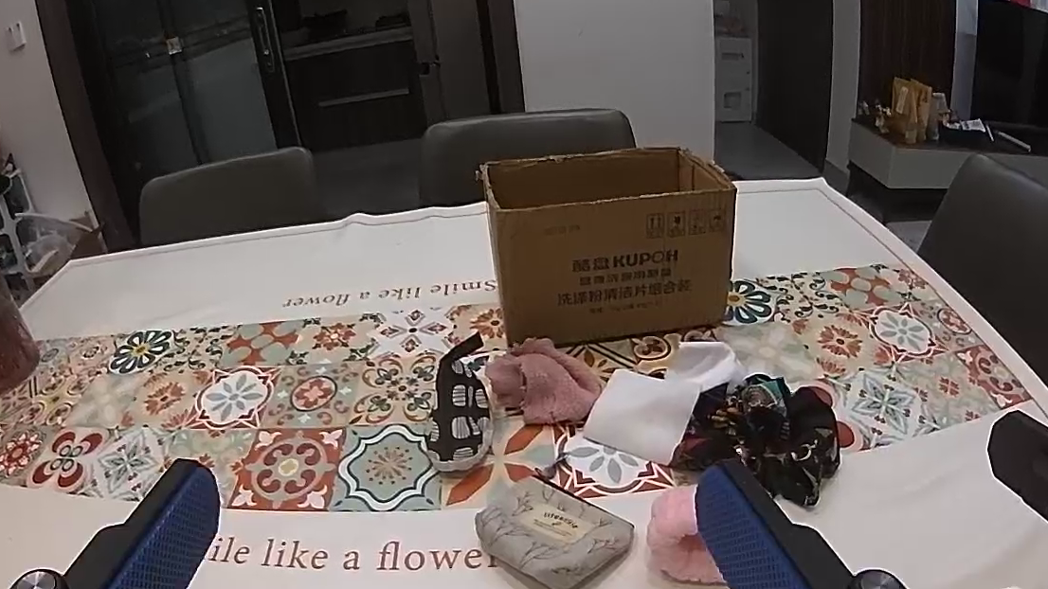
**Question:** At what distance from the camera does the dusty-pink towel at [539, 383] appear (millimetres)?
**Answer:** Around 484 mm.

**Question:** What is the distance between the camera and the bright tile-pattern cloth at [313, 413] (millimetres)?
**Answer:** The camera is 539 mm from the bright tile-pattern cloth at [313, 413].

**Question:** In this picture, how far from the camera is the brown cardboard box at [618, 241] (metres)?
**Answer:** It's 0.510 m away.

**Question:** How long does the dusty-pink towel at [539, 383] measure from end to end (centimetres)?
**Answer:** It comes to about 9.0 cm.

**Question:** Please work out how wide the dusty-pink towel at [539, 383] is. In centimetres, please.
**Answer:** Around 6.4 cm, I'd say.

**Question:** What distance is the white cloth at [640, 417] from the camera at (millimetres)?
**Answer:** It's 449 mm away.

